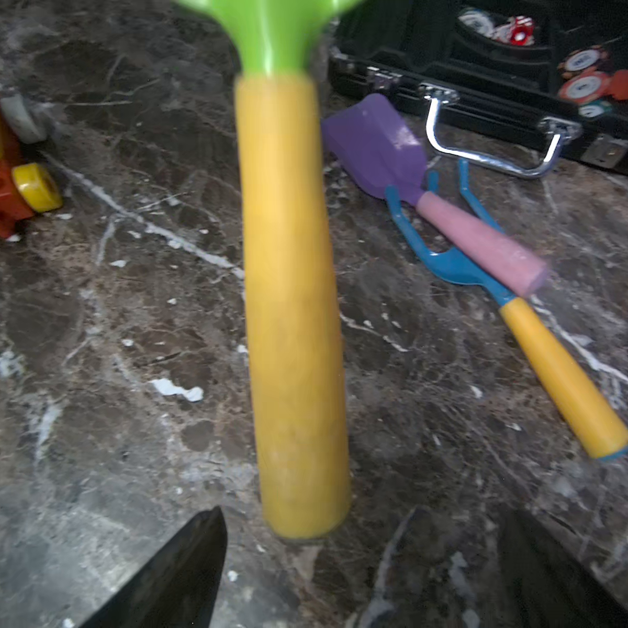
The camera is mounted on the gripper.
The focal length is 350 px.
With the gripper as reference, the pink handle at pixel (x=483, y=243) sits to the right.
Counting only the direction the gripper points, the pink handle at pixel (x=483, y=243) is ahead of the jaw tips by 0.169 m.
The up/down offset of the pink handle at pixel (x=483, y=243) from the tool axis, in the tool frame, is 0.027 m up.
